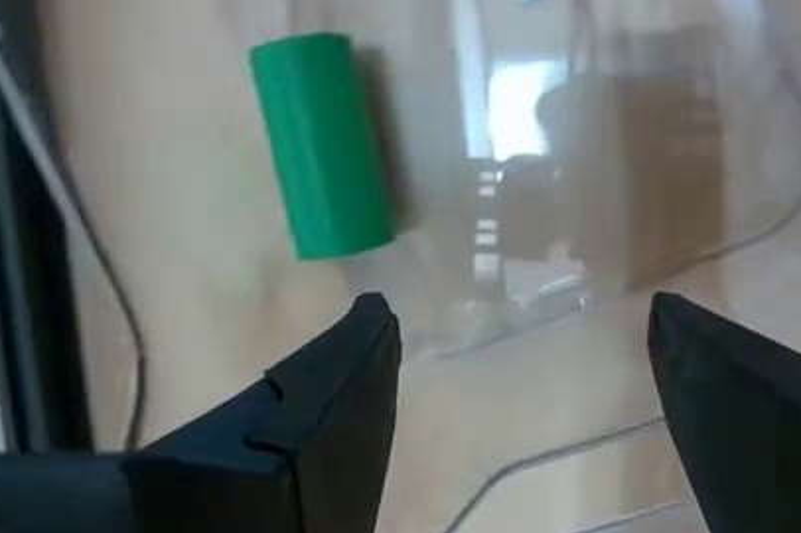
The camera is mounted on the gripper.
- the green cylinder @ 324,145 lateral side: left
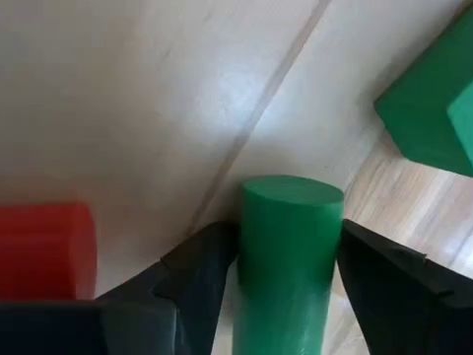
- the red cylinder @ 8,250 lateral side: left
